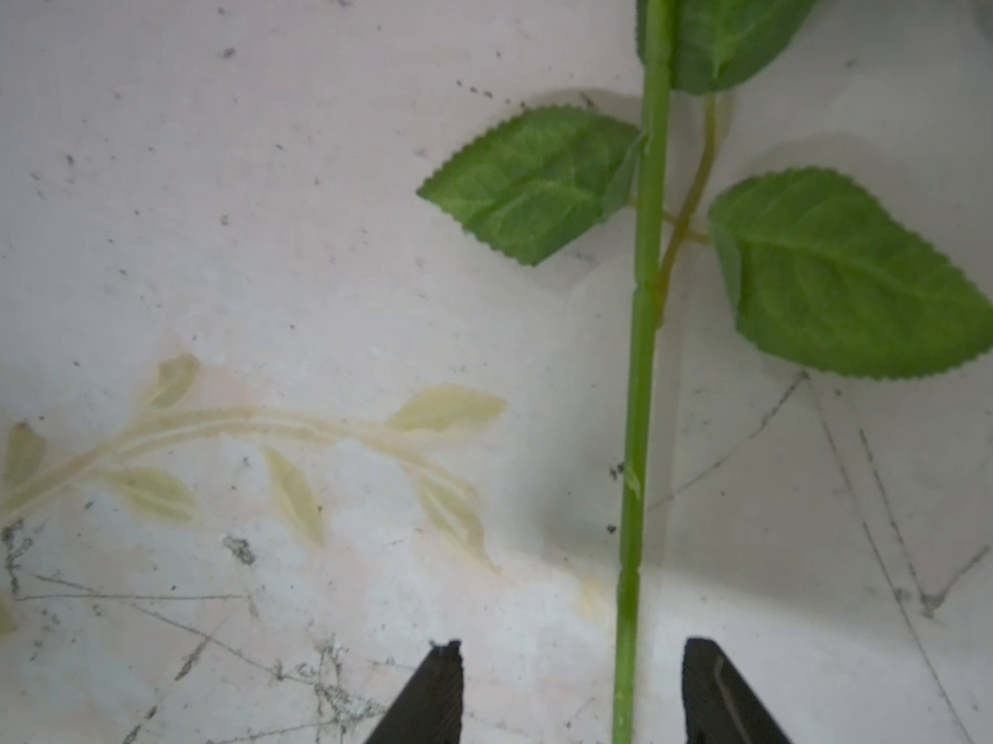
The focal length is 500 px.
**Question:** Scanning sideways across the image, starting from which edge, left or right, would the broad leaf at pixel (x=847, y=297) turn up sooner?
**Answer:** right

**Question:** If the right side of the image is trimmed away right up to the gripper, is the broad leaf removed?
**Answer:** yes

